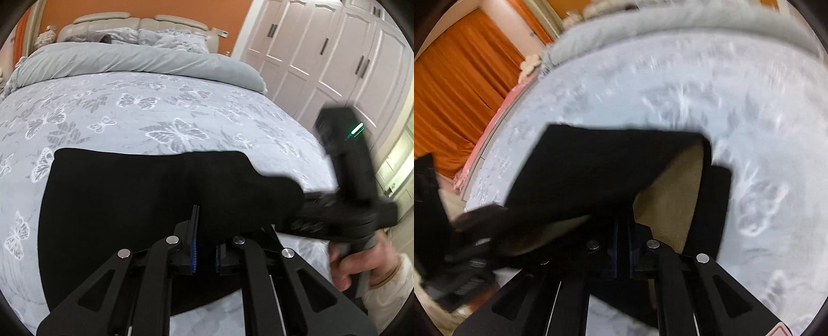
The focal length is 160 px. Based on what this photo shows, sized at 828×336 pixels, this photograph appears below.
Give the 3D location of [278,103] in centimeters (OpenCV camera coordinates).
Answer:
(78.8, -71.1, 152.7)

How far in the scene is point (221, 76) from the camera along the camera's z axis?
0.79 m

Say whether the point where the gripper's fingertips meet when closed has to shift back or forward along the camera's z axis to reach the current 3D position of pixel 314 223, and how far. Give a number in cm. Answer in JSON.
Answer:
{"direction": "back", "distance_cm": 5.4}

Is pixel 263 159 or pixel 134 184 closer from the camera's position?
pixel 134 184

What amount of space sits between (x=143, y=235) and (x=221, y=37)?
233.0 cm

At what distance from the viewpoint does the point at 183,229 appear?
0.09 m

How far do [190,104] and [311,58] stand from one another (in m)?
1.48

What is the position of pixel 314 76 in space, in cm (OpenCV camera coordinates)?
(102.2, -86.8, 105.4)

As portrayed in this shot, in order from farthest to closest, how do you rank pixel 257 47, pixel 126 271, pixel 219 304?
1. pixel 257 47
2. pixel 219 304
3. pixel 126 271

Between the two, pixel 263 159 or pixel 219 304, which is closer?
pixel 219 304

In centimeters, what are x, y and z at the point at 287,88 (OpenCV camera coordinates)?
(86.0, -84.3, 137.0)

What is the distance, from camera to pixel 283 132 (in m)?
0.56

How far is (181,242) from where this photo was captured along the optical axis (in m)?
0.08

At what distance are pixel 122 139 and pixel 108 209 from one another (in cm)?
18.4

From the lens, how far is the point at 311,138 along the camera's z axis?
650mm

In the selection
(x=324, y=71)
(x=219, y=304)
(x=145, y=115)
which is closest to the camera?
(x=219, y=304)

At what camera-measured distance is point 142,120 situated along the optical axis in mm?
342

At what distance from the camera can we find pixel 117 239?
0.400ft

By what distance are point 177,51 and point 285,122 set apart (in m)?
0.67

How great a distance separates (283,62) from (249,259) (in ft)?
6.38

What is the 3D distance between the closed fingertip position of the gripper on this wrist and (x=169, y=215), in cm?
5.2

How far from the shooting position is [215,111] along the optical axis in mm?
492

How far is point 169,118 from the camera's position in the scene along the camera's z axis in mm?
383

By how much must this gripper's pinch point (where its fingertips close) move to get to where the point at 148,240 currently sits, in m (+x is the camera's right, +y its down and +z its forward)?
(-0.055, 0.035, 0.005)

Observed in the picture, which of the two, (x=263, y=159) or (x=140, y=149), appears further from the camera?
(x=263, y=159)

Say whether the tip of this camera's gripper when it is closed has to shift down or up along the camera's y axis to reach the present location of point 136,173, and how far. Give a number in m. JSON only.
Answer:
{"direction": "up", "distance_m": 0.028}

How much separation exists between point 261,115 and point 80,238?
680 mm
